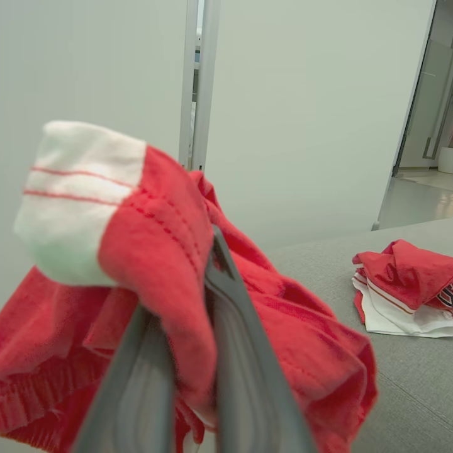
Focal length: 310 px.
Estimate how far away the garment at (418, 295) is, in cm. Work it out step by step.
True size ≈ 12.5 cm
Edge pixels: (418, 248), (418, 336)
Size in the image = 336 - 248 = 88 px
Depth = focal length · true size / size in the image = 310 · 12.5 / 88 = 44.0 cm
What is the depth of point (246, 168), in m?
0.92
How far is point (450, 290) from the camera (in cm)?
44.4
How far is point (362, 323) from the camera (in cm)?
46.8
